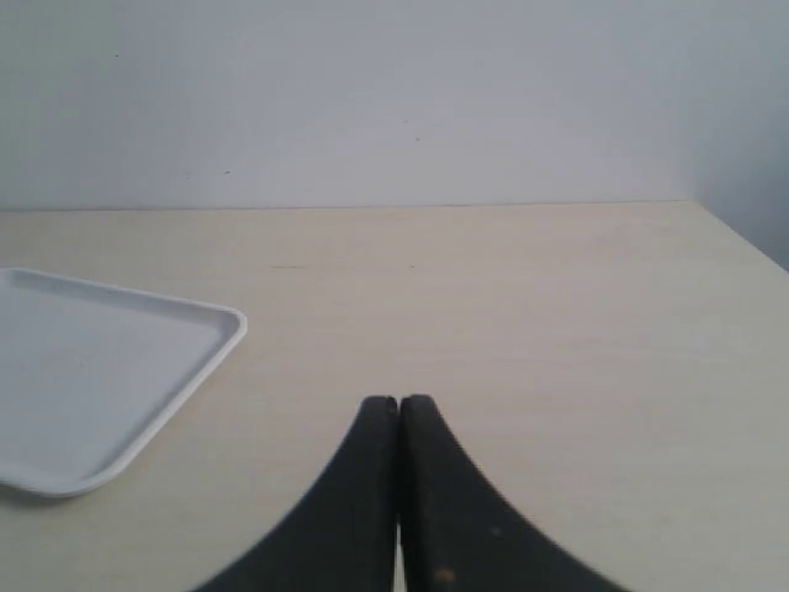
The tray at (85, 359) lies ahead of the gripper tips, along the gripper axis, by 0.294 m.
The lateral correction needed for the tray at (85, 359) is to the left.
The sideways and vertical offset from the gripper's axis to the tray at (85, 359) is 0.219 m left and 0.140 m down.
